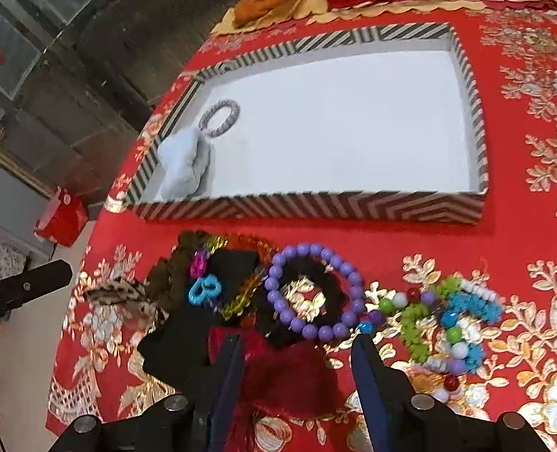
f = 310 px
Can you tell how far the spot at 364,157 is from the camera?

24.1 centimetres

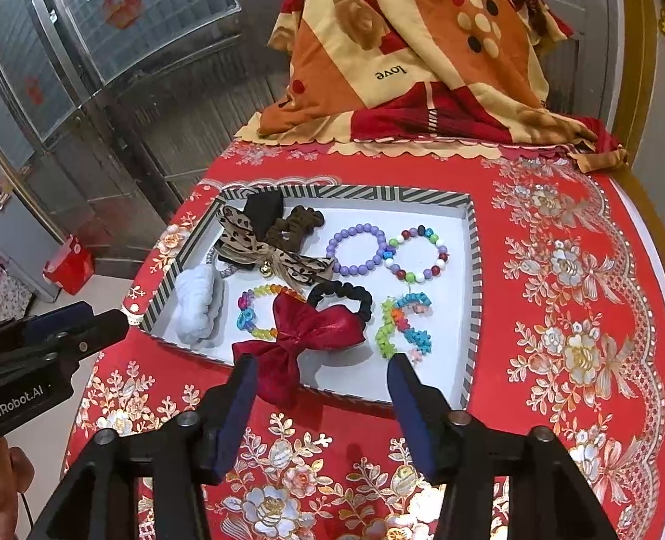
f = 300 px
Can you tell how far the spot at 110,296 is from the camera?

159.6 centimetres

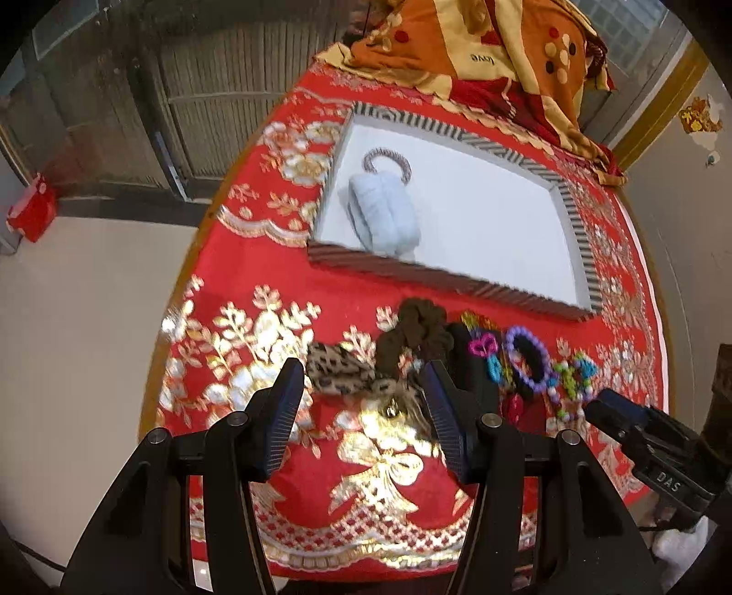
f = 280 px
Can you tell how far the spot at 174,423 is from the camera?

16.8 centimetres

